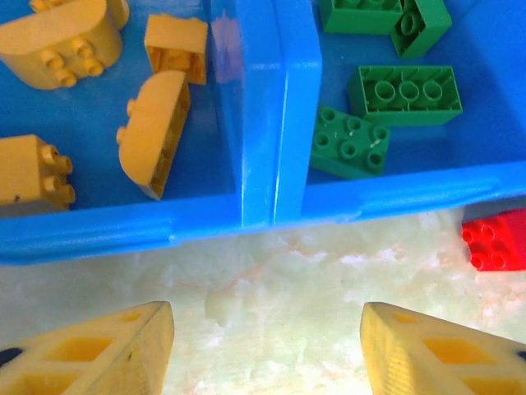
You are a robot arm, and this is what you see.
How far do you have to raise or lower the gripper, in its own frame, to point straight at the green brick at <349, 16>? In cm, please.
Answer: It's 7.3 cm up in the gripper's frame.
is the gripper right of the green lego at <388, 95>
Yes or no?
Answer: no
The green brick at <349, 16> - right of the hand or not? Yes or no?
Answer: yes
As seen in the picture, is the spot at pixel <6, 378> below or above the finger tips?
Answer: The spot at pixel <6, 378> appears below the finger tips in the picture.
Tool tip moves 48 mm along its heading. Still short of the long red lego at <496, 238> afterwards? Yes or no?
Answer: yes
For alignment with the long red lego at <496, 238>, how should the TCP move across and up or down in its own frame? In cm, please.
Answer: It's 12.8 cm right and 3.5 cm down.
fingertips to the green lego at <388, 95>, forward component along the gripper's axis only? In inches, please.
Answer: Looks like 5.4 in.
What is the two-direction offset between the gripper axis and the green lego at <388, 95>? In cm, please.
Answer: The gripper should go 7.3 cm right and 3.1 cm up.
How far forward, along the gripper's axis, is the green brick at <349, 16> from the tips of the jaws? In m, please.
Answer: About 0.169 m.
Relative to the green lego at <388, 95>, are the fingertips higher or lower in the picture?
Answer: In the picture, the fingertips appear lower than the green lego at <388, 95>.
